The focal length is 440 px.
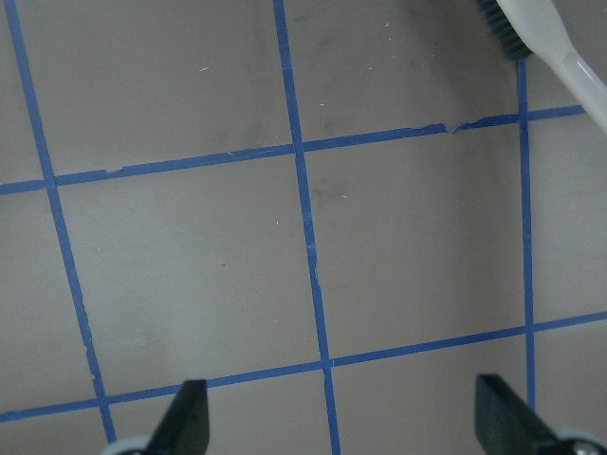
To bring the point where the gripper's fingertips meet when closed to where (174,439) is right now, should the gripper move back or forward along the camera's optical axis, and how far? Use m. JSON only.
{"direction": "back", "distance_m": 0.050}

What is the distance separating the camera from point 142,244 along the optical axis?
0.446 m

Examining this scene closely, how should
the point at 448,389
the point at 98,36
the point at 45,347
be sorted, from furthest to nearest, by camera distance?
1. the point at 448,389
2. the point at 45,347
3. the point at 98,36

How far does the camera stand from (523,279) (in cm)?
49.2

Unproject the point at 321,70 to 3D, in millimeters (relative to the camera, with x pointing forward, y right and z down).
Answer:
(430, 17, -155)

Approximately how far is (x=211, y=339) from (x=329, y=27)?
341 millimetres

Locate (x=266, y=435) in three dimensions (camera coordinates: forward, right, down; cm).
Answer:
(50.0, -4.4, 23.5)

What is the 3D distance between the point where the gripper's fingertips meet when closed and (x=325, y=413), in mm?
374

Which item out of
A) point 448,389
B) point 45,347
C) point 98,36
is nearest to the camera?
point 98,36

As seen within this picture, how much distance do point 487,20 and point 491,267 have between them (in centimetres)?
25.6

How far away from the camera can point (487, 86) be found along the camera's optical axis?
44.8 centimetres

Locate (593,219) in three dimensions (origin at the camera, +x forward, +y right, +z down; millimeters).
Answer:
(486, 320, -11)

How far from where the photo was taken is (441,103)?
44.7 centimetres

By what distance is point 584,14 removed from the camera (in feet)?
1.452

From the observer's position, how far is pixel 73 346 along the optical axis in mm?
459

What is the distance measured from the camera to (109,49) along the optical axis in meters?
0.409

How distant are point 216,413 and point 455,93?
42.7 centimetres

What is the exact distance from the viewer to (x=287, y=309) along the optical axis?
473 mm

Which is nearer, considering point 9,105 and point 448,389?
point 9,105

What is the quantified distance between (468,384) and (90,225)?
450 millimetres

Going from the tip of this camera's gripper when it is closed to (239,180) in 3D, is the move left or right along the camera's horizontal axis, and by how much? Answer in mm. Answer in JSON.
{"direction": "left", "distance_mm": 78}

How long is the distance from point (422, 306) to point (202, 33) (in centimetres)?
36.0

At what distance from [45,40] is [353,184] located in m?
0.320

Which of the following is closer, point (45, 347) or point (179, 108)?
point (179, 108)

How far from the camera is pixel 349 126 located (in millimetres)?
443

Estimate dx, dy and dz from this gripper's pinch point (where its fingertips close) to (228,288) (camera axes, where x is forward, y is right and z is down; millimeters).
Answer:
(302, -93, 5)
